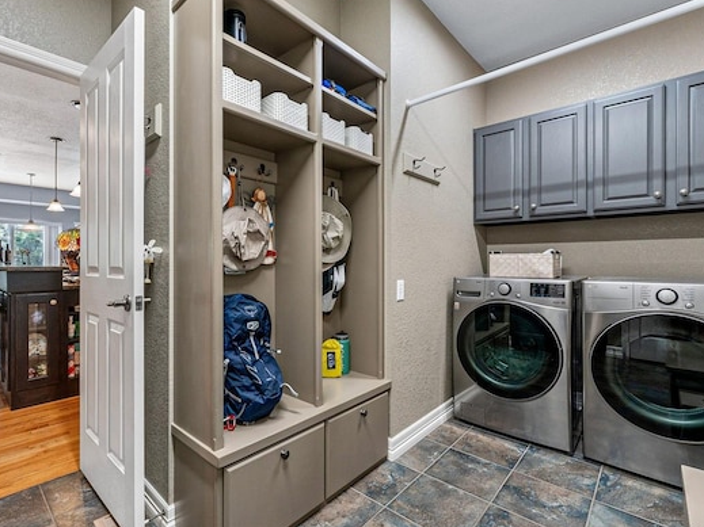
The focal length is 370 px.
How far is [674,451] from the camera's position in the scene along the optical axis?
1923 millimetres

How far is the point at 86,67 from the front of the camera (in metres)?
1.78

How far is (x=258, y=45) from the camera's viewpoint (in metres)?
1.81

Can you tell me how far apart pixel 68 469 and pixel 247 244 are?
5.31ft

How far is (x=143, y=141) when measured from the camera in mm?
1363

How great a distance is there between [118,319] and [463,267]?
7.45 ft

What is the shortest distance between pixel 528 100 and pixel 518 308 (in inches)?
71.5

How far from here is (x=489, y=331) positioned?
2.47 metres

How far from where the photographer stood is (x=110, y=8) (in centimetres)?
193

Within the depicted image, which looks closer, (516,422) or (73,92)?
(516,422)

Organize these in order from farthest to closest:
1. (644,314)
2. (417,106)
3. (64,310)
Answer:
(64,310) > (417,106) > (644,314)

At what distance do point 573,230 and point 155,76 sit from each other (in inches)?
114

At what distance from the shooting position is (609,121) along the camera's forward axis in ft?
7.96

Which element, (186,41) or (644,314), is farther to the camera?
(644,314)

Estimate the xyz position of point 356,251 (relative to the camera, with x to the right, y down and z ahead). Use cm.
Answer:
(2, -7, 221)

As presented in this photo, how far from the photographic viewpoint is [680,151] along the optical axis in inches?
87.5

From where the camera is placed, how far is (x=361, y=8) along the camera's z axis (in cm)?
223

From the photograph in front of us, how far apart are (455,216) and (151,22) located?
214cm

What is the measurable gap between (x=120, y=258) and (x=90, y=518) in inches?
45.8

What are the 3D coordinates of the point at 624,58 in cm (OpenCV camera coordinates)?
(191, -144, 270)

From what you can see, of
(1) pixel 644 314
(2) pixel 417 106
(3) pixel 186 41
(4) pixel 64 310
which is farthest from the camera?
(4) pixel 64 310

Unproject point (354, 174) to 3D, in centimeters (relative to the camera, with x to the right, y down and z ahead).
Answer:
(1, -54, 222)
